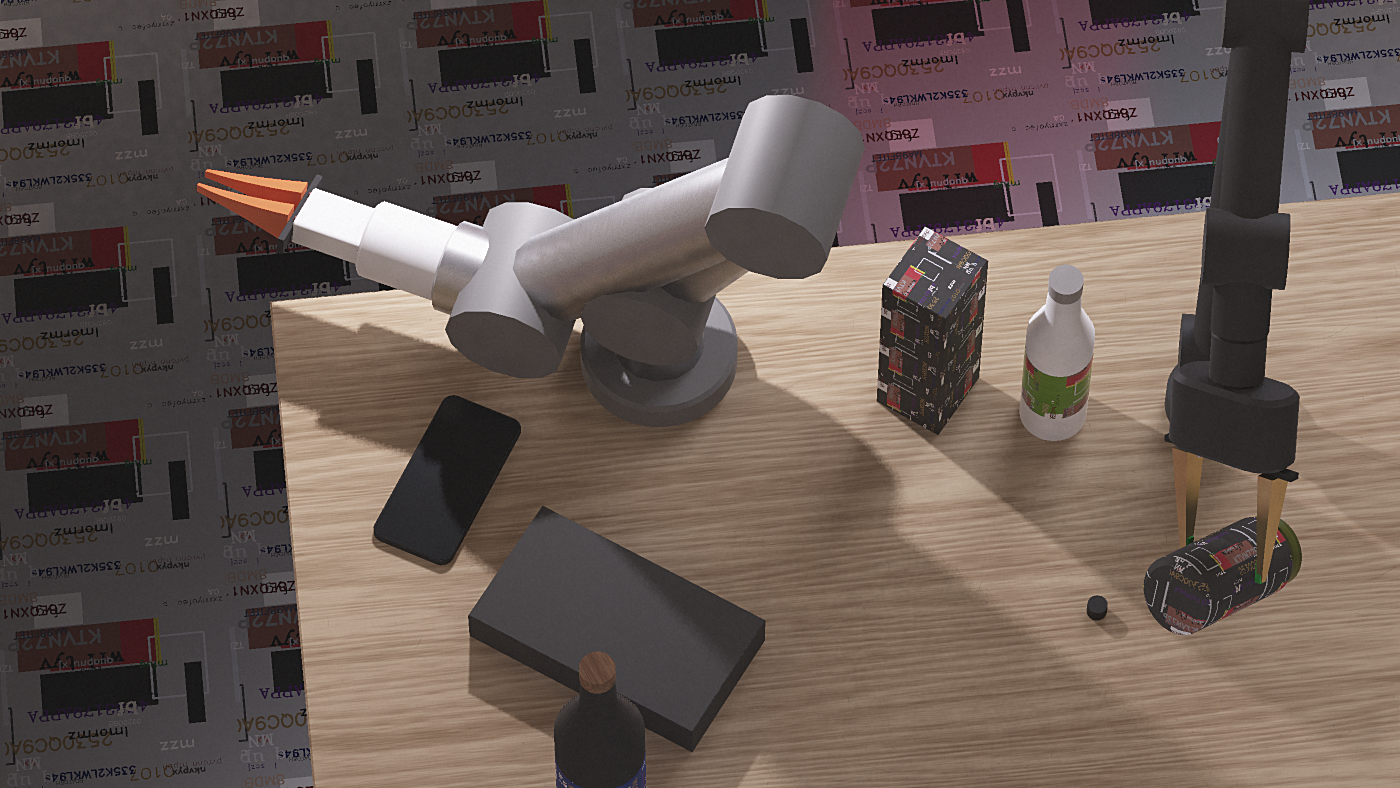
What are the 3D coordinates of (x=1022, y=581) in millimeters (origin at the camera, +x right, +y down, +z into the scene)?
(283, 165, 5384)

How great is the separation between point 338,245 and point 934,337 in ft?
1.766

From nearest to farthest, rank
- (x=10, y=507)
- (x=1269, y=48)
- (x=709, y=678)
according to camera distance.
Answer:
1. (x=1269, y=48)
2. (x=709, y=678)
3. (x=10, y=507)

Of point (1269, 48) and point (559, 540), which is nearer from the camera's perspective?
point (1269, 48)

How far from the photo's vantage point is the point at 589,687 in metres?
5.005

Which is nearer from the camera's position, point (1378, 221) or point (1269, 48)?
point (1269, 48)

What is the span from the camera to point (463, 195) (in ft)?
21.899

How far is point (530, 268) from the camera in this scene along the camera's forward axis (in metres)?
5.344

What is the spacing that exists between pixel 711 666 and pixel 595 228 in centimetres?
39.1

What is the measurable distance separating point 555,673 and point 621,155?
4.815ft

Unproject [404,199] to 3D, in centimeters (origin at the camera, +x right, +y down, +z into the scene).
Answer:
(-32.2, -21.2, 667.2)

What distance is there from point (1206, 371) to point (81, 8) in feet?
7.158

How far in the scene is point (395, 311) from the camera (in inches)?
217.31

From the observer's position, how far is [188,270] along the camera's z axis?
662.8 cm

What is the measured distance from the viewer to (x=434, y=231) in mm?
5398

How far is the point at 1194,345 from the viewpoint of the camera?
535.2cm

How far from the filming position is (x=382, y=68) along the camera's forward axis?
675.6 centimetres
